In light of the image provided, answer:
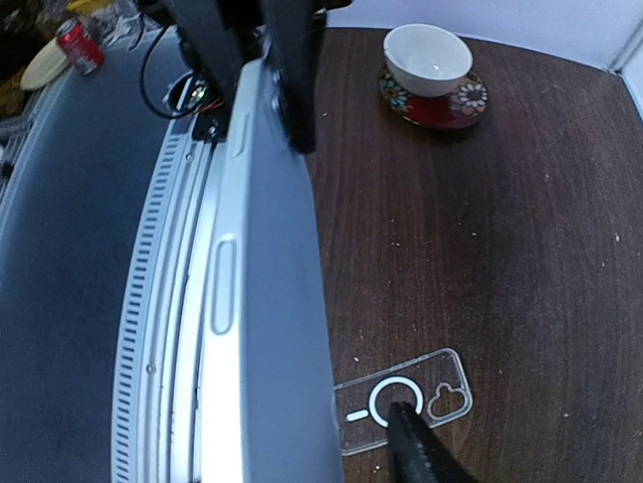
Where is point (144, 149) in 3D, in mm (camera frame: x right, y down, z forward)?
(-266, -131, 438)

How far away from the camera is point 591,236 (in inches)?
14.28

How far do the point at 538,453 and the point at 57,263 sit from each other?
2.213ft

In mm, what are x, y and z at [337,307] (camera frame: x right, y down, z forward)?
(11, 72, 356)

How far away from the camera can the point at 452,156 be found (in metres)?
0.409

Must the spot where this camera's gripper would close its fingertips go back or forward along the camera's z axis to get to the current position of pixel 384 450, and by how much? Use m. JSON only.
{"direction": "forward", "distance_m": 0.212}

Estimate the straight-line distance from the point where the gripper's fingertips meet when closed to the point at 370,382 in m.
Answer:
0.257

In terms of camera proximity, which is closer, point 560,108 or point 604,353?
point 604,353

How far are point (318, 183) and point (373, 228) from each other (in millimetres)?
85

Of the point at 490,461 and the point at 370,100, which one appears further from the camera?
the point at 370,100

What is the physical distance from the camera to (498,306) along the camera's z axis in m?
0.345

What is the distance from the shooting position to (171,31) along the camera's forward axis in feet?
1.744

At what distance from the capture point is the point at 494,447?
29.3 centimetres

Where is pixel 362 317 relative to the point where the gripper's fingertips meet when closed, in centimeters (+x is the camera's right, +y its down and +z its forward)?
(3.6, 2.7, 25.9)

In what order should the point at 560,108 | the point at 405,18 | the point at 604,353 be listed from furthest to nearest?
the point at 405,18 > the point at 560,108 > the point at 604,353

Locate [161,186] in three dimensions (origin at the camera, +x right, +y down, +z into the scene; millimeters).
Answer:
(-220, -70, 415)

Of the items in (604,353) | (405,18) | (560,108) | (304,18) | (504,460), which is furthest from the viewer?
(405,18)

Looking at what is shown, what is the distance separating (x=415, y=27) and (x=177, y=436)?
597mm

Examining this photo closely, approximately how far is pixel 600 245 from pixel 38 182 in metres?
0.880

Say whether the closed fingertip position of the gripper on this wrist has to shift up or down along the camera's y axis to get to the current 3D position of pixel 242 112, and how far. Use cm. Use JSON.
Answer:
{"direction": "up", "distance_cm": 8.7}

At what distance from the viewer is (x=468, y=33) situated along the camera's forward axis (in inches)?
20.67

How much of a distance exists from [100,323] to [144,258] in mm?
105

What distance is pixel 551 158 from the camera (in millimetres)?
403

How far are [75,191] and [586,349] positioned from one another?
29.20 inches

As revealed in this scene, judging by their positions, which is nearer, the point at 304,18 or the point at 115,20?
the point at 304,18

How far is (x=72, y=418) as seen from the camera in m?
0.317

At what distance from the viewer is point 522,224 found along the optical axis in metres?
0.374
